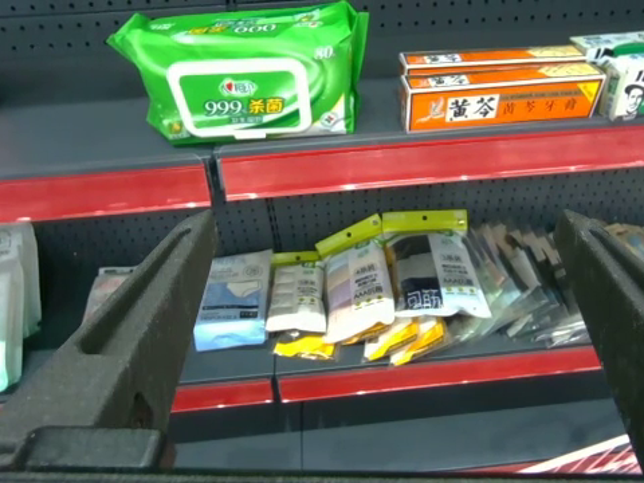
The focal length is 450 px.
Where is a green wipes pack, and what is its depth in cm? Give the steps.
Position in the image: (244, 74)
Opposite edges: (142, 80), (359, 66)
Span in pixels = √((359 - 142)² + (80 - 66)²) = 217 px
Real span ≈ 18.4 cm
Distance = focal length × real span / span in pixels = 450 × 18.4 / 217 = 38.2 cm
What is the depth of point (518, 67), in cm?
43.0
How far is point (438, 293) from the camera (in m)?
0.688
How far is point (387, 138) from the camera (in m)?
0.422
